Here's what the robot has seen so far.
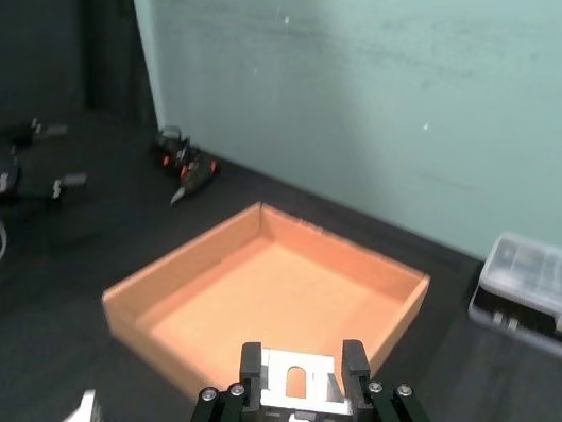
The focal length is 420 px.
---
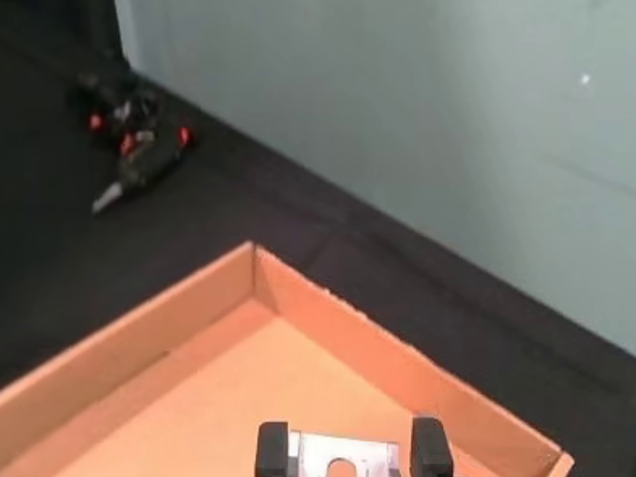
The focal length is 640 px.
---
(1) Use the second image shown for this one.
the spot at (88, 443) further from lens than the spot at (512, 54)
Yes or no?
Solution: no
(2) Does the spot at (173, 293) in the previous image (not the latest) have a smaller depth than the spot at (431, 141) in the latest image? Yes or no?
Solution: yes
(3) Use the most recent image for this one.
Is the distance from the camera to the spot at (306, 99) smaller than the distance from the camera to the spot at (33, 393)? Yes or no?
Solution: no
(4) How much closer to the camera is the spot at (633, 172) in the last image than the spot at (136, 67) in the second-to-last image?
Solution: 0.445 metres
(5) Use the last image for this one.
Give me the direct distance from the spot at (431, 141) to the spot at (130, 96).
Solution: 0.384 metres
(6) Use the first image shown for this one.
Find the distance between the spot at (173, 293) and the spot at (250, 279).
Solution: 0.077 metres
